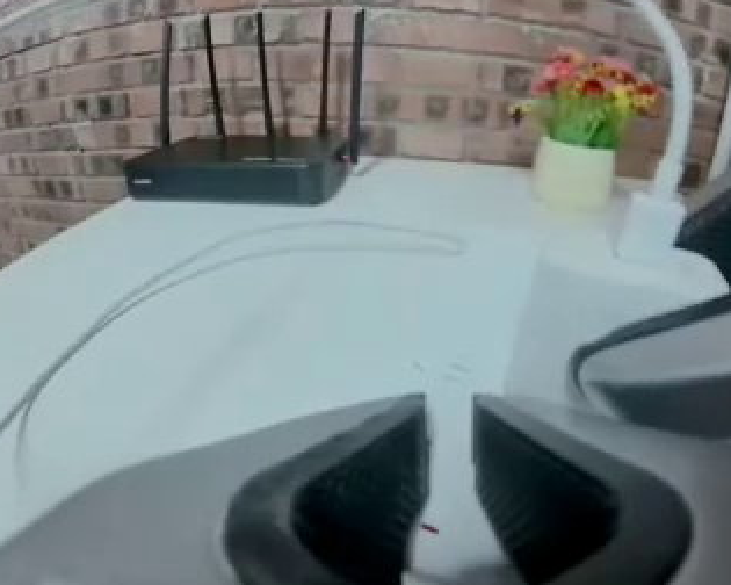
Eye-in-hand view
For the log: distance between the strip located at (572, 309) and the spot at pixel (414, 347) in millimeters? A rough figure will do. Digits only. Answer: 112
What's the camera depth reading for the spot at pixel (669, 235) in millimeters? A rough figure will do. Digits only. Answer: 68
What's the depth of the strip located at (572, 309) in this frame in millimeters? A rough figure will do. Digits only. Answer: 82
